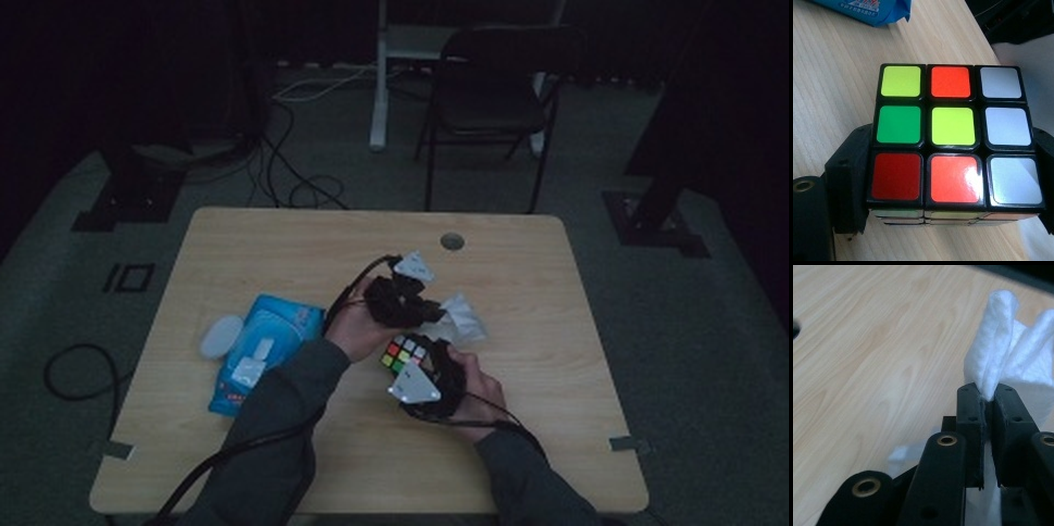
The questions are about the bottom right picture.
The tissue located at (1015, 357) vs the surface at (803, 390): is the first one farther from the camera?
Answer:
nope
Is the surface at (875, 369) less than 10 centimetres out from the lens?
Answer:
nope
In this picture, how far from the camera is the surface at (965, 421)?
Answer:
Roughly 8.0 centimetres.
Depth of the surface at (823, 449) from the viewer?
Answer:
23.6 centimetres or so.
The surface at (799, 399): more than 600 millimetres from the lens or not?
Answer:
nope
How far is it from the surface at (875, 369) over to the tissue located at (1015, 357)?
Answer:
I get 18.9 centimetres.
